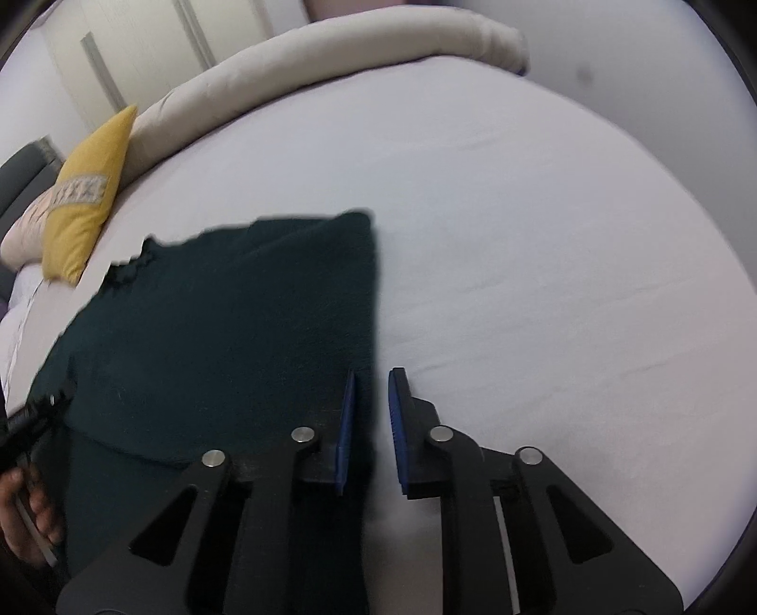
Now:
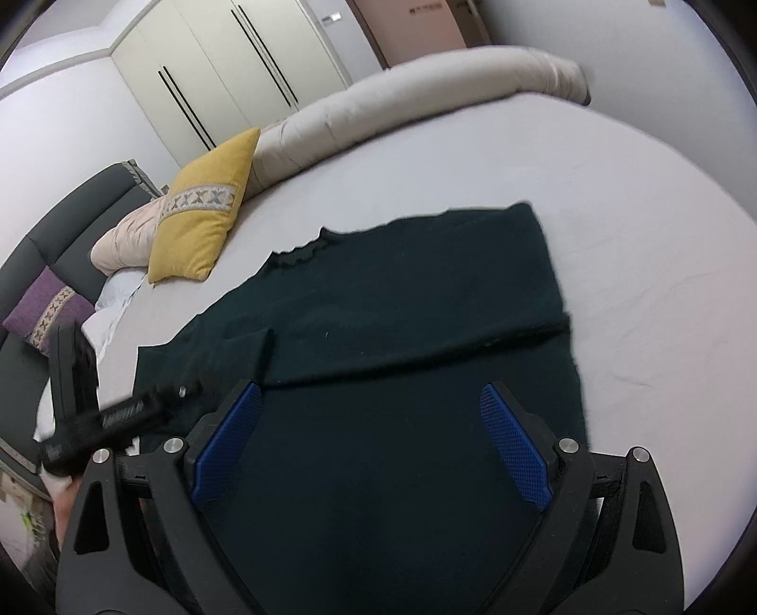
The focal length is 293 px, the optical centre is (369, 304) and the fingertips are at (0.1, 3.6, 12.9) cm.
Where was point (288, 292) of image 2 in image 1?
[110, 322]
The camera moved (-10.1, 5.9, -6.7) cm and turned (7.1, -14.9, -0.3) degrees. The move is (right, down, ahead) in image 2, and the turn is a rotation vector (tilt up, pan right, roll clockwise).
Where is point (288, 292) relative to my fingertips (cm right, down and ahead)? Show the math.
Match in image 1: (110, 322)
Lens distortion: too large to triangulate
Depth by eye ≈ 30.5 cm
Right of the camera ≈ -8.7 cm
Down from the camera ≈ -1.4 cm
From the fingertips = (right, down, depth) - fingertips = (-8.7, -1.4, 30.5) - (0.1, 3.6, 12.9) = (-8.8, -5.0, 17.6) cm
Between the fingers? no
